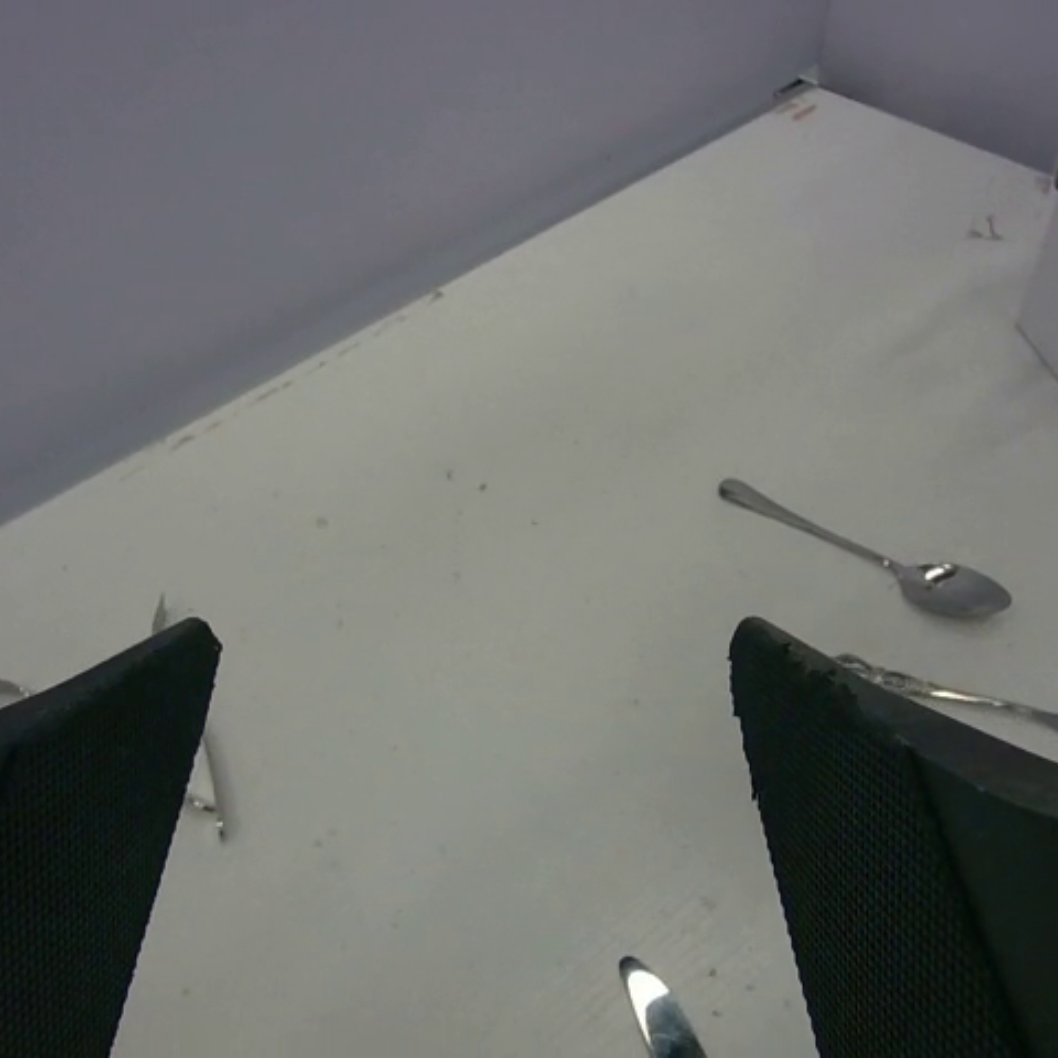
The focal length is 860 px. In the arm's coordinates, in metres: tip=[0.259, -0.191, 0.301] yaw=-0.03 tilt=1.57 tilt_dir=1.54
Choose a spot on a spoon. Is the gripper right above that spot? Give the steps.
Spoon: pixel (948, 589)
Spot straight below the gripper: (594, 1039)
Offset right in the picture ≈ 0.205 m
Offset up in the picture ≈ 0.198 m
Picture right, in the arm's axes = (cos(yaw), sin(yaw)) = (cos(-0.03), sin(-0.03)) = (1.000, -0.030)
Picture up, in the arm's axes = (-sin(yaw), cos(yaw)) = (0.030, 1.000)
Move = offset right × picture right + offset up × picture up = 0.205 × (1.000, -0.030) + 0.198 × (0.030, 1.000) = (0.211, 0.192) m
Target = tip + move = (0.259, -0.191) + (0.211, 0.192) = (0.470, 0.001) m
Length of the move = √(0.211² + 0.192²) = 0.285 m
Lined up (within 0.02 m)? 0.285 ≥ 0.02, so no
